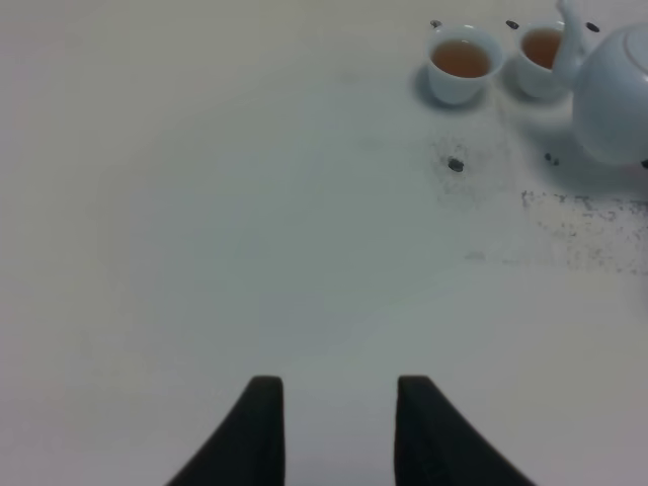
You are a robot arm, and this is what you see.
[request] Is the spot at pixel (389, 470) set back farther from the camera than the spot at pixel (623, 149)?
[reply] No
[request] Taking depth into account, what's the distance between the spot at pixel (5, 219) and the spot at pixel (623, 149)? Answer in centimetres. Digits only.
[reply] 40
[request] How far is the spot at pixel (580, 231) from where the picture was taken? Answer in centimetres. Digits only.
[reply] 42
